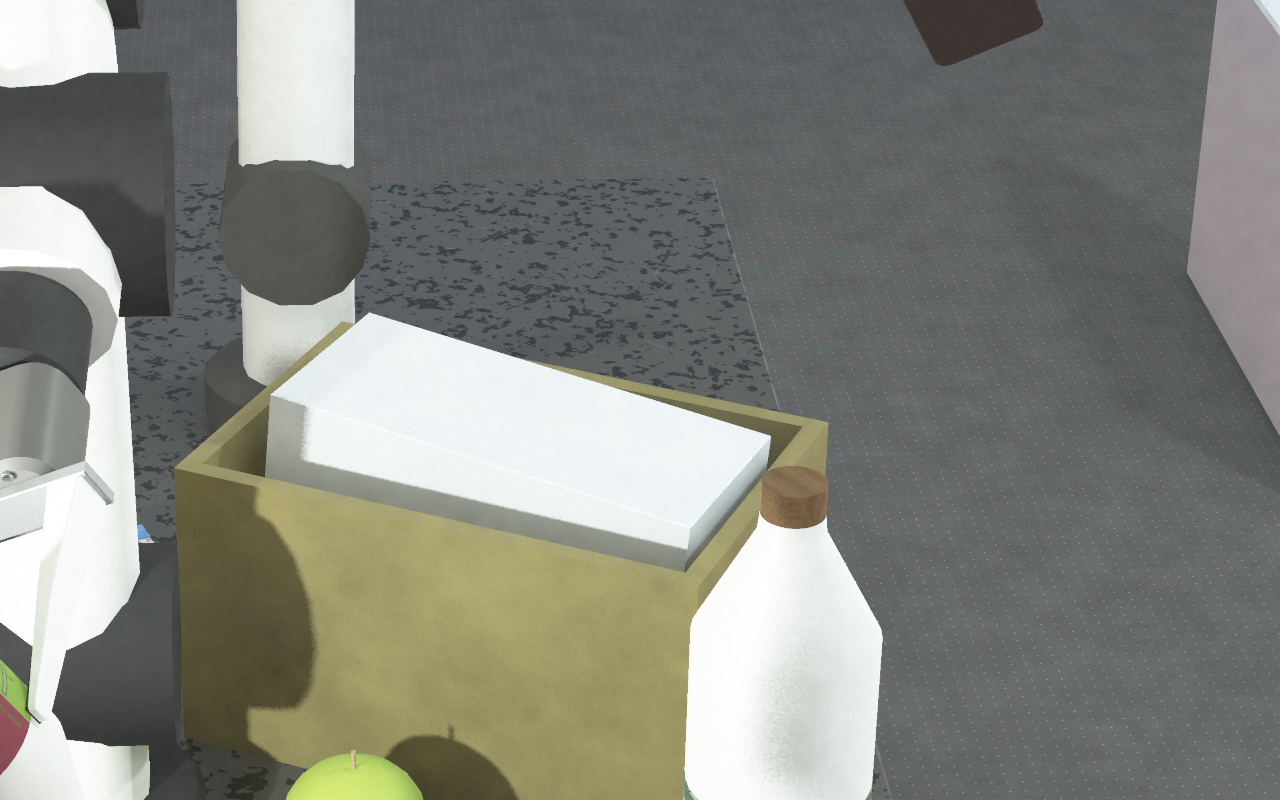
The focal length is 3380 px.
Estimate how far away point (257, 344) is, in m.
2.185
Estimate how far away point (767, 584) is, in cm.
151.3
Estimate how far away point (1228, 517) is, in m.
3.509
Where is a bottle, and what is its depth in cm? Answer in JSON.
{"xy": [784, 662], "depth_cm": 151.0}
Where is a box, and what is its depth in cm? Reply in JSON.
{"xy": [508, 446], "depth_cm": 180.2}
